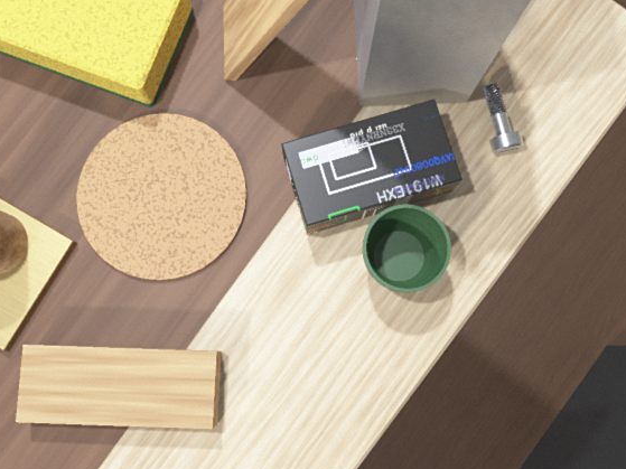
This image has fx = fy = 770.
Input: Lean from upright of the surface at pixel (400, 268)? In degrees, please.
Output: About 90 deg
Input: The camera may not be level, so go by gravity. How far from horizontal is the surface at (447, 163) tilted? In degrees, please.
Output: About 0 deg
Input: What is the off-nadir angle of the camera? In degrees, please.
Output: About 8 deg
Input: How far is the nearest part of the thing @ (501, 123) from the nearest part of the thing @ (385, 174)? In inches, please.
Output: About 1.2 inches
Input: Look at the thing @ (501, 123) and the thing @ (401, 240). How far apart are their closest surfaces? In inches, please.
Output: About 2.5 inches
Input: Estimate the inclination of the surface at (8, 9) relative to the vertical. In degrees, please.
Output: About 90 deg
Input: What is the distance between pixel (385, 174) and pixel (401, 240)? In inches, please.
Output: About 2.0 inches
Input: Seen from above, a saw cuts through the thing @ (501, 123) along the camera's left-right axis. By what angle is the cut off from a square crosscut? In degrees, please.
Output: About 13 deg
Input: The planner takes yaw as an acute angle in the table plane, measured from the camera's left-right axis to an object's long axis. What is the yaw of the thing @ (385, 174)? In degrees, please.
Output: About 17 deg
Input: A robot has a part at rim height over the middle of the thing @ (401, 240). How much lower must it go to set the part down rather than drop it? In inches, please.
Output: About 1.5 inches
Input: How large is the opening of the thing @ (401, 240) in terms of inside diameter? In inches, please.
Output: About 1.7 inches
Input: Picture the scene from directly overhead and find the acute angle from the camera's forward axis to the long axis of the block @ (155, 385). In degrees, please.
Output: About 88 deg
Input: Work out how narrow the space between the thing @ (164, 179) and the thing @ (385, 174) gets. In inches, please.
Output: About 1.0 inches
